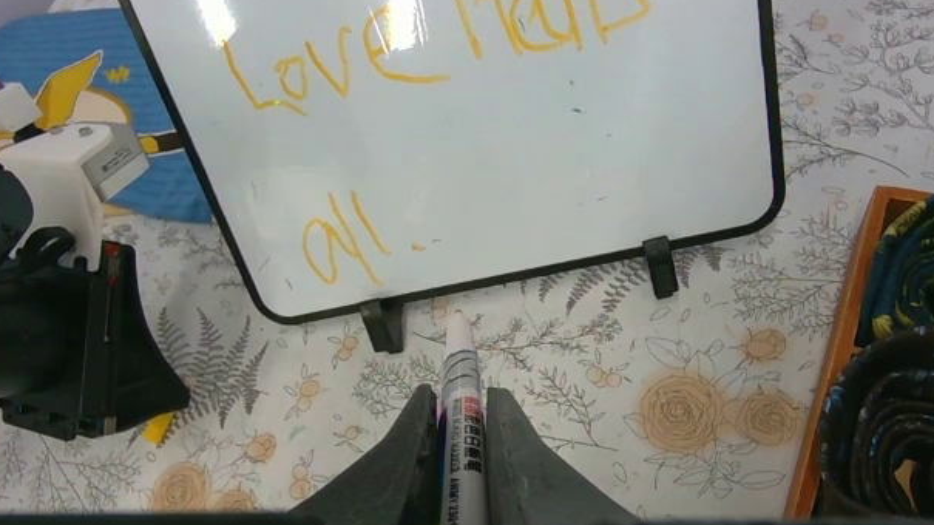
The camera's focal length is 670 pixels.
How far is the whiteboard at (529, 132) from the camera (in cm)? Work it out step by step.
True span: about 30.5 cm
Edge pixels: (181, 132), (777, 132)
Span in the image = 777 - 181 = 596 px
Depth = focal length * true span / span in the image = 670 * 30.5 / 596 = 34.3 cm
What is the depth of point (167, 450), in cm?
41.0
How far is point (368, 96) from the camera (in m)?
0.34
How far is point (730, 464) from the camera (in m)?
0.32
